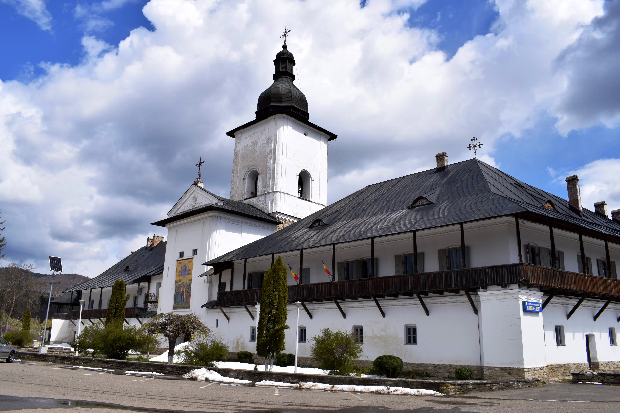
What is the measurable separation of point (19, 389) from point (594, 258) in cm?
2427

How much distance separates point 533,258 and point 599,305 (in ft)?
15.9

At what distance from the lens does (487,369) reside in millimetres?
17376

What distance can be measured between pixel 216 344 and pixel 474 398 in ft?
40.7

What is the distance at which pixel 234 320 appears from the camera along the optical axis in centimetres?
2884

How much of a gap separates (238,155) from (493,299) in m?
28.2

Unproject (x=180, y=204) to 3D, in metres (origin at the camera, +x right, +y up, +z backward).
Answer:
(-10.17, 0.12, -37.15)

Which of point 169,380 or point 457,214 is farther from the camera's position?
point 457,214

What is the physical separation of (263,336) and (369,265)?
266 inches

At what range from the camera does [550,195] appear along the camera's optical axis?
2794 cm

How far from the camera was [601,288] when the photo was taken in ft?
64.4

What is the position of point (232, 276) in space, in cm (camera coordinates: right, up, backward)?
(-480, -432, -2918)

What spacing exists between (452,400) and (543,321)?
8.68 metres

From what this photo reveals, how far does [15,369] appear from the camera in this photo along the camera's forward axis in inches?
729

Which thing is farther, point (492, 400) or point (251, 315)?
point (251, 315)

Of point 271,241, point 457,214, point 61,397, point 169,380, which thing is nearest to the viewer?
point 61,397

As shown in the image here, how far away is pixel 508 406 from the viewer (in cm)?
1090

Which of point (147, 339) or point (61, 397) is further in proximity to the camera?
point (147, 339)

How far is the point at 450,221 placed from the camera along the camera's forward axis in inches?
739

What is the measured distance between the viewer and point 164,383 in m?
15.2

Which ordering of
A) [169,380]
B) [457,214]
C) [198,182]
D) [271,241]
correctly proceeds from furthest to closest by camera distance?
1. [198,182]
2. [271,241]
3. [457,214]
4. [169,380]

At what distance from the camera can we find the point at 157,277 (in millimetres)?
38773

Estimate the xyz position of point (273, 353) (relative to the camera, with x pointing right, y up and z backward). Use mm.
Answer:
(-1497, -6013, -19372)
